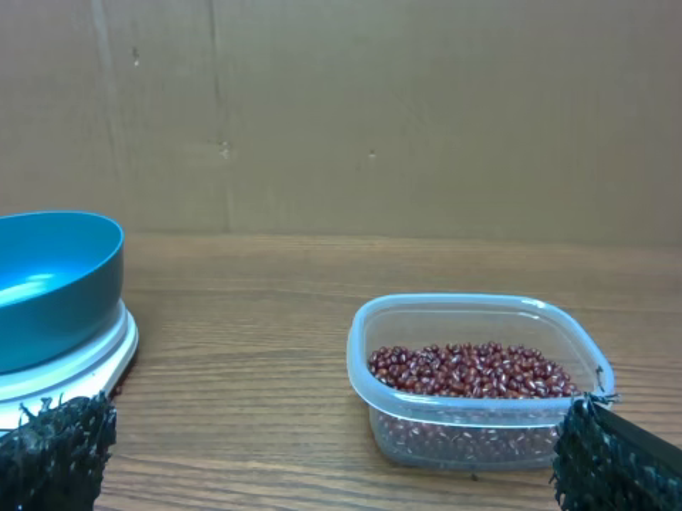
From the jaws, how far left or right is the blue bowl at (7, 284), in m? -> left by 0.295 m
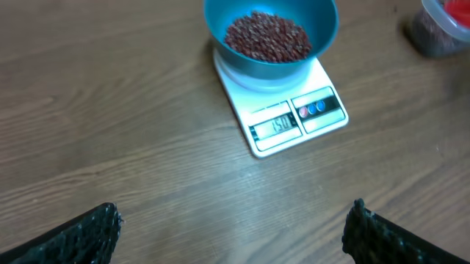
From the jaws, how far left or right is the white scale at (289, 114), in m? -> right by 0.076 m
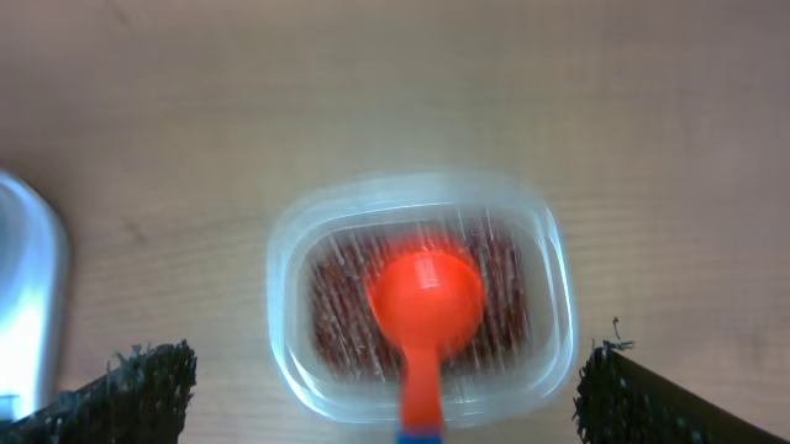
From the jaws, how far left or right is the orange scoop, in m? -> right by 0.019 m
